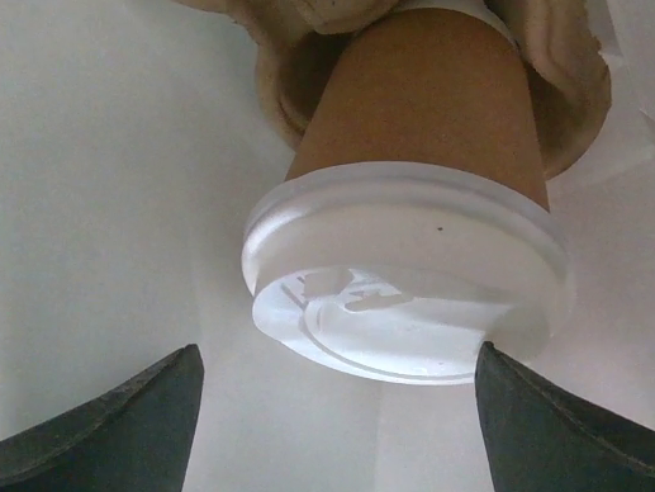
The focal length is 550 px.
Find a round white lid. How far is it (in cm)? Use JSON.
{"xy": [406, 260], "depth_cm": 12.3}
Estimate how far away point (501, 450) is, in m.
0.128
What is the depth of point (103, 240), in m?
0.226
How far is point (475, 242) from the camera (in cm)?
12.5
